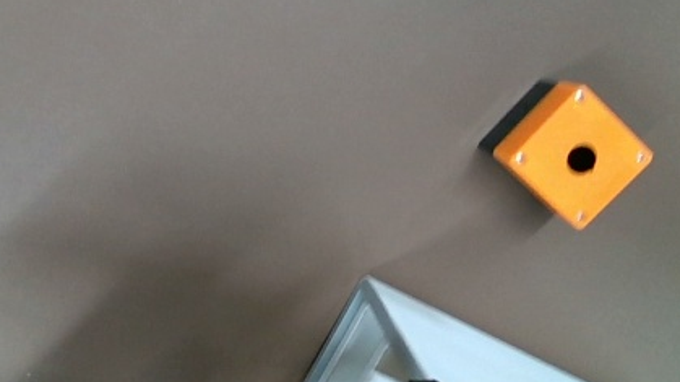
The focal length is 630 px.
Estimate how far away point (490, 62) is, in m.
0.481
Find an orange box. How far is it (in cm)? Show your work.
Location: (560, 142)
Edges: (519, 102), (614, 197)
Size in the image = sqrt((614 - 519)**2 + (197 - 102)**2) = 134 px
Actual size ~ 9.8 cm
Distance from the camera = focal length * actual size / size in the image = 630 * 9.8 / 134 = 46.1 cm
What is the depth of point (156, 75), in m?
0.479
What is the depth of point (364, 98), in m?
0.485
